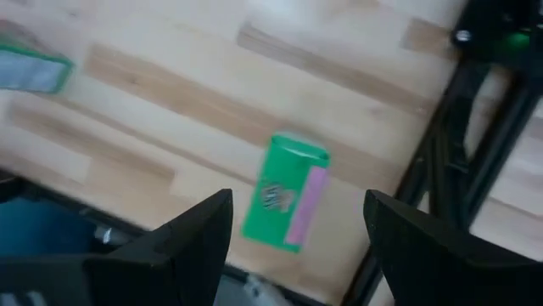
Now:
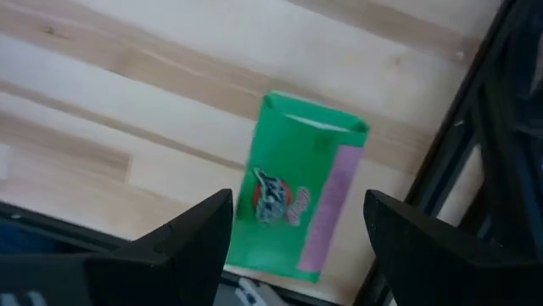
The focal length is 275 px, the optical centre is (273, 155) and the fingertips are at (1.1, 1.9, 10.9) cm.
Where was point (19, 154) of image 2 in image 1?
[96, 165]
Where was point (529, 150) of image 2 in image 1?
[456, 185]
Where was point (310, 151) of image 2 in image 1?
[293, 169]
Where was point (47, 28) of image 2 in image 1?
[132, 79]
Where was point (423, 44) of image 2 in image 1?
[394, 101]
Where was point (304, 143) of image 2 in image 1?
[290, 164]
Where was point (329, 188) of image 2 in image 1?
[306, 192]
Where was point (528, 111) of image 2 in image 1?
[458, 155]
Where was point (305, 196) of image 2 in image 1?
[290, 195]
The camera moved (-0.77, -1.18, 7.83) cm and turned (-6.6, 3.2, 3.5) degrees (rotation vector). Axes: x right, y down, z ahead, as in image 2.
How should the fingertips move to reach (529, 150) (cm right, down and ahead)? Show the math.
Same point in image 1: (456, 185)
Lens distortion: small
Corrected for the turn = (456, 185) rotated by (6.6, -3.2, -3.5) degrees = (434, 142)
Disparity in x = 434 − 529 = -95 px
Pixels from centre = 434 − 273 = 161 px
Depth = (focal length × move right − pixels from centre × move ahead) / disparity = (275 × (-0.77) − 161 × 7.83) / (-95) = (-211.75 − 1260.63) / (-95) = -1472.38 / (-95) = 15.5 cm
Right of the camera ≈ 14.6 cm
Down from the camera ≈ -0.3 cm
Offset = (right, down, depth) − fingertips = (14.6, -0.3, 15.5) − (1.1, 1.9, 10.9) = (13.5, -2.2, 4.6) cm
Between the fingers? no
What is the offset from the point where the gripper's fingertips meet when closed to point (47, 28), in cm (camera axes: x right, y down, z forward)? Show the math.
Same point in image 1: (132, 79)
Lens distortion: small
Corrected for the turn = (132, 79) rotated by (6.6, -3.2, -3.5) degrees = (100, 51)
Disparity in x = 100 − 47 = 53 px
Pixels from centre = 100 − 273 = -173 px
Depth = (focal length × move right − pixels from centre × move ahead) / disparity = (275 × (-0.77) − (-173) × 7.83) / 53 = (-211.75 − (-1354.59)) / 53 = 1142.84 / 53 = 21.6 cm
Right of the camera ≈ -18.0 cm
Down from the camera ≈ -10.1 cm
Offset = (right, down, depth) − fingertips = (-18.0, -10.1, 21.6) − (1.1, 1.9, 10.9) = (-19.1, -12.0, 10.7) cm
Between the fingers? no
